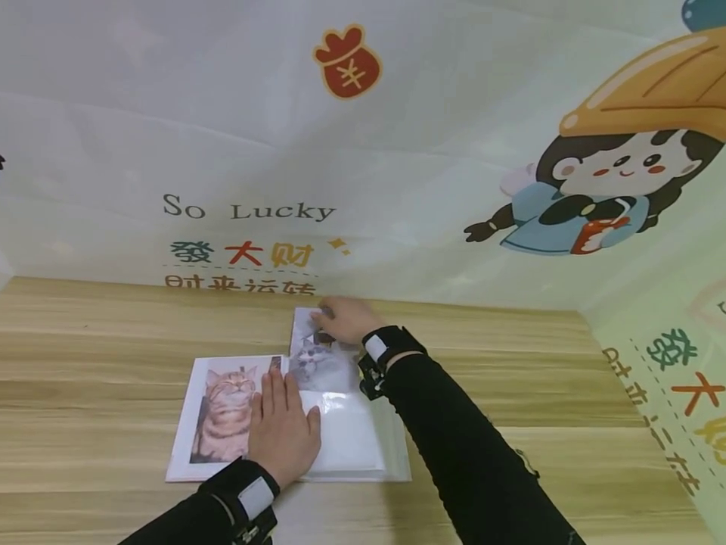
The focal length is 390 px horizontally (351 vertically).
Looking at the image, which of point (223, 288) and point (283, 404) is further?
point (223, 288)

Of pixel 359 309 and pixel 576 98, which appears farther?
pixel 359 309

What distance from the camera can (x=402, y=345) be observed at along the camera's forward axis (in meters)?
0.455

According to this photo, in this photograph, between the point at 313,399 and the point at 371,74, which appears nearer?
the point at 371,74

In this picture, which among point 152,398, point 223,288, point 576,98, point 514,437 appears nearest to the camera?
point 576,98

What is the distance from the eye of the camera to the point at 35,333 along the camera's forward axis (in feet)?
1.739

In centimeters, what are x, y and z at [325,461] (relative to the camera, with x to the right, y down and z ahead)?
(-4.6, 25.1, 46.8)

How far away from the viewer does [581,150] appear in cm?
45.2

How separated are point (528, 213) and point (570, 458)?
381 millimetres

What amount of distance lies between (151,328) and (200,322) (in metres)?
0.072

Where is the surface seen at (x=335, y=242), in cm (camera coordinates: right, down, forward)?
(-4.1, -4.8, 57.1)

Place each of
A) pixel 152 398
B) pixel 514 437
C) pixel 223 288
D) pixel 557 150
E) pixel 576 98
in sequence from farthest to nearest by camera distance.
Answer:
pixel 223 288, pixel 514 437, pixel 152 398, pixel 557 150, pixel 576 98

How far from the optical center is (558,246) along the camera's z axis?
61.2 centimetres

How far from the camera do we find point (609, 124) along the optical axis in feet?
1.419

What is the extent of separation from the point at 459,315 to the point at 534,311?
0.162 metres

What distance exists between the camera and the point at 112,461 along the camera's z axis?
0.441 m

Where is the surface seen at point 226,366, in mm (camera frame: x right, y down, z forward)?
(-194, 149, 541)

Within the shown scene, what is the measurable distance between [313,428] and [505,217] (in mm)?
388

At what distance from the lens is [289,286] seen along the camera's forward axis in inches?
26.02

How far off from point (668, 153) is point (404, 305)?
1.302 feet

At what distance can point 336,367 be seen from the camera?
55.7 cm

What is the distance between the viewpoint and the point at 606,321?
72.5 cm

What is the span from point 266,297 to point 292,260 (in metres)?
0.111
